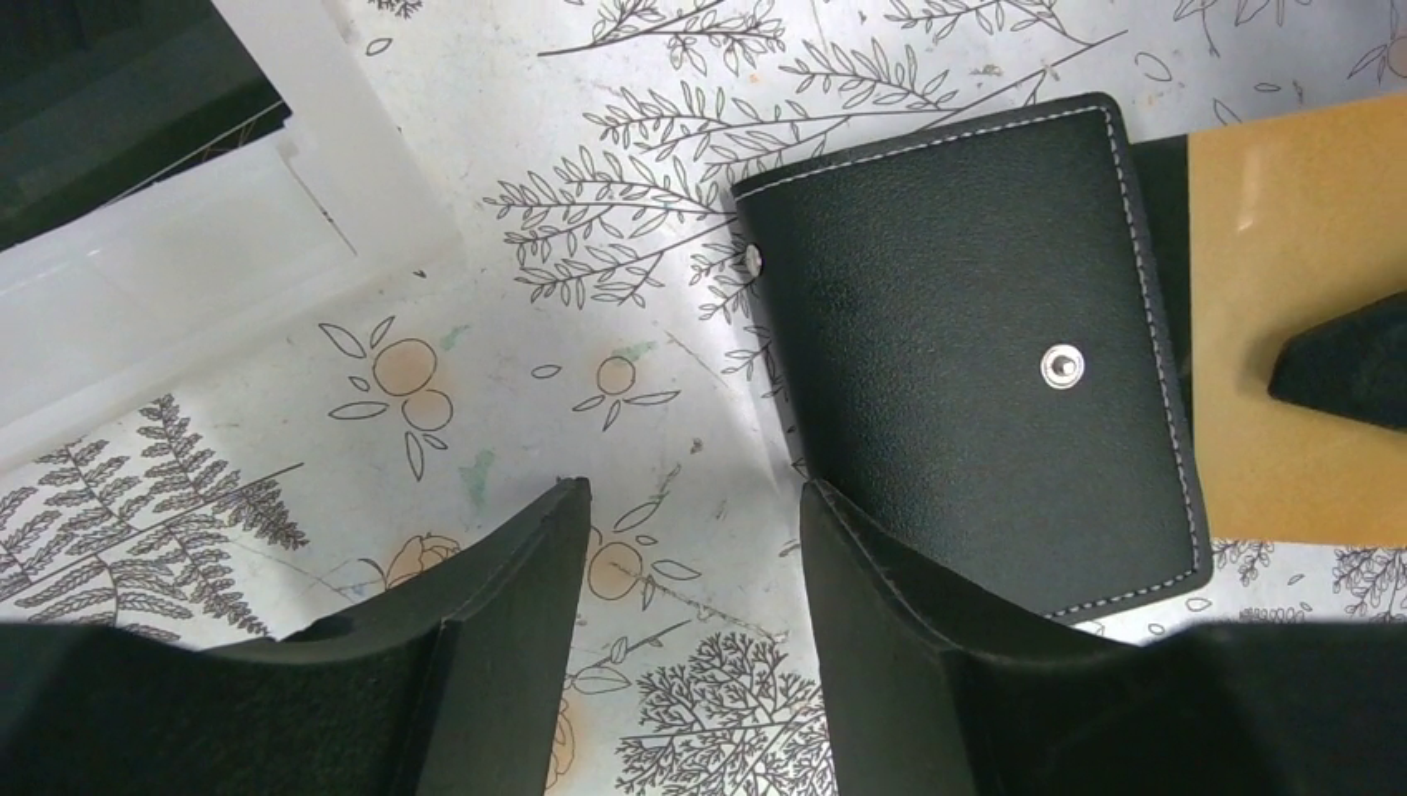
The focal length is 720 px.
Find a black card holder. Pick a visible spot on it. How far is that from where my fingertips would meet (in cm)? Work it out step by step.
Where the fingertips would meet: pixel (696, 495), depth ≈ 14.9 cm
Black card holder: pixel (959, 281), depth ≈ 14.1 cm
Forward = object depth - fingertip depth = 14.1 - 14.9 = -0.8 cm
Right of the fingertips ≈ 5.2 cm
Down from the fingertips ≈ -4.3 cm
Straight-line distance = √(forward² + right² + down²) = √((-0.8)² + 5.2² + (-4.3)²) = 6.8 cm
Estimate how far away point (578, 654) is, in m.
0.153
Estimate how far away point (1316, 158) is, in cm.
12.9
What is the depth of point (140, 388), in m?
0.110
